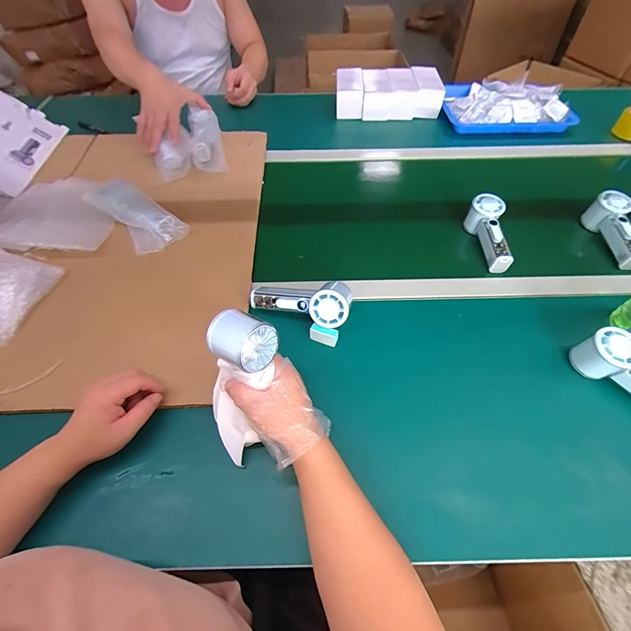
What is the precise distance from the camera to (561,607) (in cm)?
67.6

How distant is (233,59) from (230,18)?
0.491 ft

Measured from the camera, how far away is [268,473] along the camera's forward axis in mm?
404

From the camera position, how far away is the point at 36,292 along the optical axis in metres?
0.51

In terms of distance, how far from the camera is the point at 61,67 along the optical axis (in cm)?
116.4

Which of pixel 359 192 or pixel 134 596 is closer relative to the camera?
pixel 134 596

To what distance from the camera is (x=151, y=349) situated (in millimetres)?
497

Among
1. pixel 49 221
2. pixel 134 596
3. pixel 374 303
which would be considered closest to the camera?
pixel 134 596

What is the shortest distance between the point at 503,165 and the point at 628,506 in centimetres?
93.5

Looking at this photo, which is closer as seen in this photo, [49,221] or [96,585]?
[96,585]

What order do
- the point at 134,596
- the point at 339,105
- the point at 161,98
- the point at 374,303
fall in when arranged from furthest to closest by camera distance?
the point at 339,105
the point at 161,98
the point at 374,303
the point at 134,596

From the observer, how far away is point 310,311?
1.600 ft

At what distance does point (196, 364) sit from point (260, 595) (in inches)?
12.19

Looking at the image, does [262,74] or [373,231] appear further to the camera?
[262,74]

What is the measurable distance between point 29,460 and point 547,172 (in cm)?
128.9

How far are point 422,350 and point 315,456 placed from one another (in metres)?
0.25

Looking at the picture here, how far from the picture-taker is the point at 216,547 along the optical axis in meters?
0.37

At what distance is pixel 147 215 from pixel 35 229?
21.2 centimetres

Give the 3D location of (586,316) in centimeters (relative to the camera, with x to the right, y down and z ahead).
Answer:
(42.4, 0.1, 51.8)

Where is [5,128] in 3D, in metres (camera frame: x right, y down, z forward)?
(-0.639, -0.386, 0.683)

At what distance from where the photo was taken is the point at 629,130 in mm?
827

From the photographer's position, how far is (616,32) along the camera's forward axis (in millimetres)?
1460

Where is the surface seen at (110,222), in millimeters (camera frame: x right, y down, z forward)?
(-394, -180, 638)
